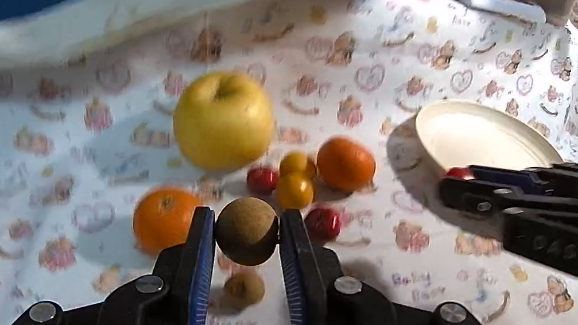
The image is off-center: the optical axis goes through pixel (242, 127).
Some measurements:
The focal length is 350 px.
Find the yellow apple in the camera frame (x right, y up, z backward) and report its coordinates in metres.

[-0.014, 0.009, -0.266]

